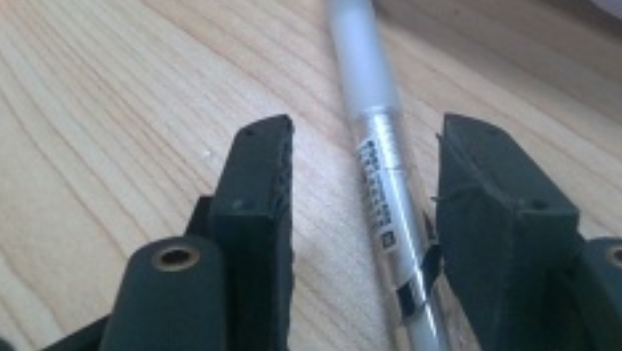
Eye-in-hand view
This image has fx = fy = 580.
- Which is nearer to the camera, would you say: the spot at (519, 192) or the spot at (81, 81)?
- the spot at (519, 192)
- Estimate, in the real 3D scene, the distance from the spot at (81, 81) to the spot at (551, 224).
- roughly 12.0 centimetres
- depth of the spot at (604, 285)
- roughly 6.3 centimetres
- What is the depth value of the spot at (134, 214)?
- roughly 12.5 centimetres
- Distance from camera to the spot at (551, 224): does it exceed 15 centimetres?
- no
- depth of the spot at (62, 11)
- roughly 16.0 centimetres
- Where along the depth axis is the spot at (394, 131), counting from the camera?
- roughly 11.8 centimetres
